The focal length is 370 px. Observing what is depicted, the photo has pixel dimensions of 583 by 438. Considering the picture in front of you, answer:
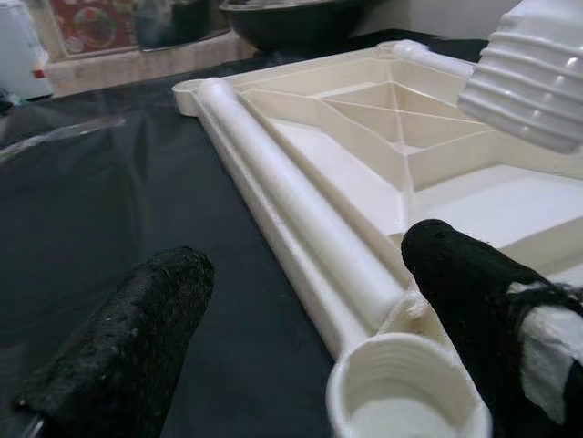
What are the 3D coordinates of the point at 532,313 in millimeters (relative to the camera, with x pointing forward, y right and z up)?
(63, 40, -16)

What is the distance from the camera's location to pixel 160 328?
7.0 cm

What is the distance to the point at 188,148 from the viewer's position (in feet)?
1.384

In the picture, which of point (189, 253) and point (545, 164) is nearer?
point (189, 253)

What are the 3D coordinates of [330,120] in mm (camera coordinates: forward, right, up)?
(405, 38, 106)

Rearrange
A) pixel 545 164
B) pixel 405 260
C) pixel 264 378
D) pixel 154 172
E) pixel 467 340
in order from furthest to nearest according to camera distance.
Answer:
1. pixel 154 172
2. pixel 545 164
3. pixel 264 378
4. pixel 405 260
5. pixel 467 340

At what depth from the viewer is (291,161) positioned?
31.1 cm

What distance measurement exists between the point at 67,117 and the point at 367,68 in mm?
454

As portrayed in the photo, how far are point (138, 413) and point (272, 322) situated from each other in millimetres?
157

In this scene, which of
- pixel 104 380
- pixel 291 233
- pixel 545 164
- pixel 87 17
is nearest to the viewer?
pixel 104 380

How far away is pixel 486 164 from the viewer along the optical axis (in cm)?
32.7

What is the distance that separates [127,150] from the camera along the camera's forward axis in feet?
1.413

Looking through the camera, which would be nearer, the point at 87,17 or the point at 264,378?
the point at 264,378

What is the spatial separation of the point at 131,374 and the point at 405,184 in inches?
10.61

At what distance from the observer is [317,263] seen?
0.721ft

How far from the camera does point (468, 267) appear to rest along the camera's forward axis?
7.9 cm

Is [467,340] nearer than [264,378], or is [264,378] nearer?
[467,340]

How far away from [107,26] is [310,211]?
0.980m

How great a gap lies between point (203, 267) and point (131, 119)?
19.08 inches

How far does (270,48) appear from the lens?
0.844m

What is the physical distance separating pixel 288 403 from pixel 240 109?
31.9 centimetres

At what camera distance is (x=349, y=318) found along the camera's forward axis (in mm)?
188

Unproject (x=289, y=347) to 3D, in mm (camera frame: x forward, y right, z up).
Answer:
(202, -3, -69)
